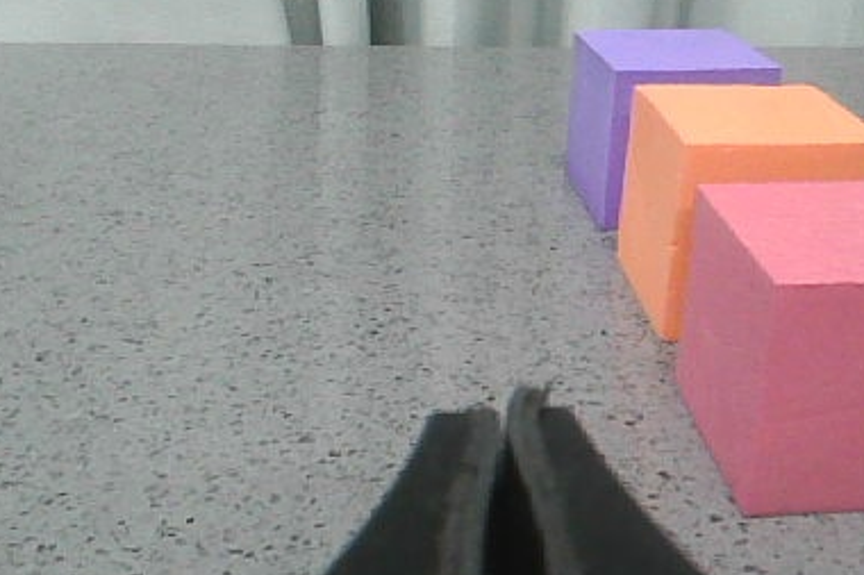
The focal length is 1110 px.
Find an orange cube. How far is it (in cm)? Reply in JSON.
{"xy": [694, 132], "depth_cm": 30.9}
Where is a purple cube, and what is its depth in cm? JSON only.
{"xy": [619, 60], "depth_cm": 38.8}
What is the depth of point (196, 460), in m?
0.262
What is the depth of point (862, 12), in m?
0.664
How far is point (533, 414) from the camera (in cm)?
11.5
